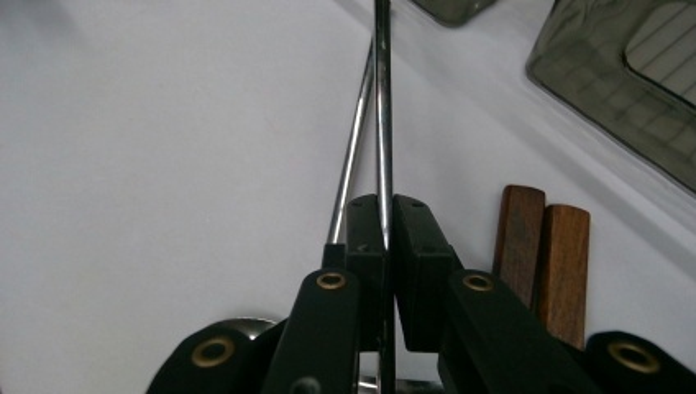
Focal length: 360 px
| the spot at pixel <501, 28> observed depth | 18.9 cm |
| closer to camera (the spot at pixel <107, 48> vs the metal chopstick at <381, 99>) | The metal chopstick at <381, 99> |
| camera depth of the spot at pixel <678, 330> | 12.6 cm |
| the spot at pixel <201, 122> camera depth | 18.0 cm |
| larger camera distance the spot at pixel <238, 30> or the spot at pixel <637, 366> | The spot at pixel <238, 30> |
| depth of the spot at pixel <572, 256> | 13.0 cm |
